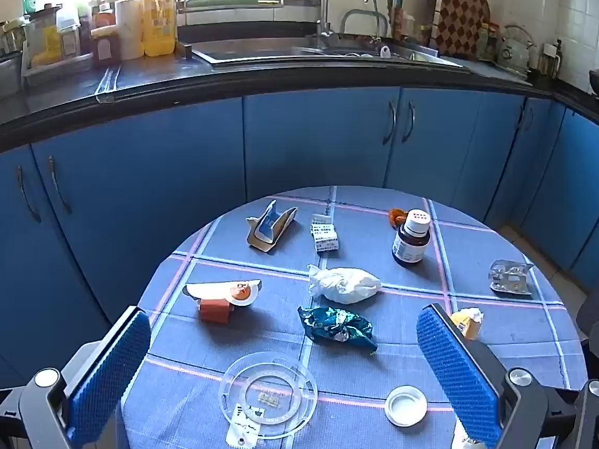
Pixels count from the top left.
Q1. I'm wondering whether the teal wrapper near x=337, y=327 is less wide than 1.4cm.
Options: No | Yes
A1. No

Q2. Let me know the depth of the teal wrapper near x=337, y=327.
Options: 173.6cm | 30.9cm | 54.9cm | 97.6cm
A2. 30.9cm

